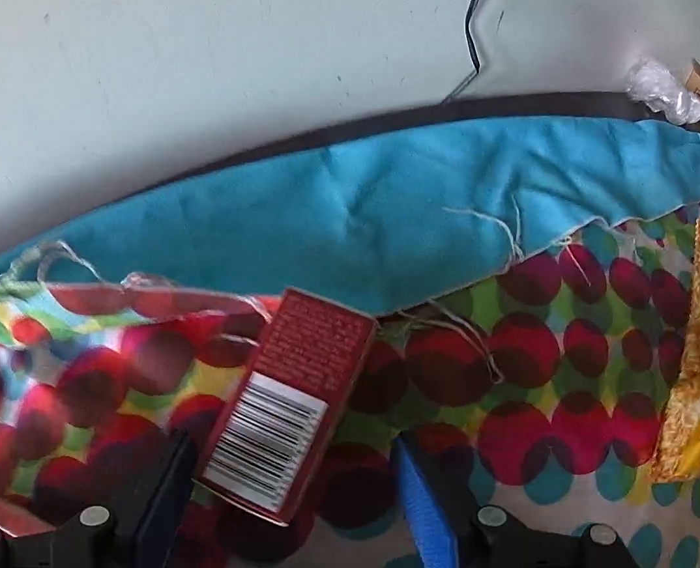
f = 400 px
true distance the red box at (293, 402) to the spotted cloth at (528, 402) (centimetres) = 8.7
greater camera distance (the red box at (293, 402), the spotted cloth at (528, 402)) = spotted cloth
the point at (72, 257) depth (from camera) (centimetres) = 11.1
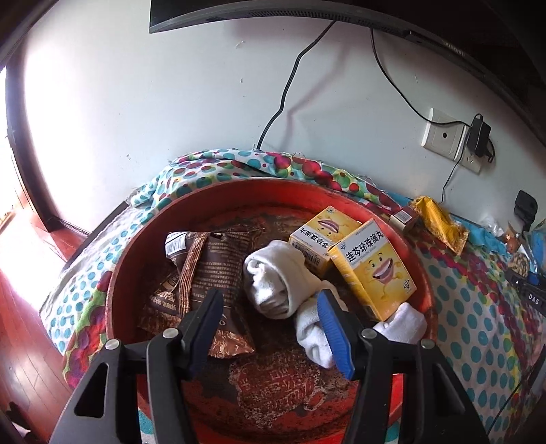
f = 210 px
true distance the white wall at (171, 102) to the round red basin at (423, 273) (centimetres) = 55.3
greater camera distance (the point at (248, 404), the white wall at (171, 102)) = white wall at (171, 102)
the point at (264, 200) depth (from camera) (centimetres) = 30.9
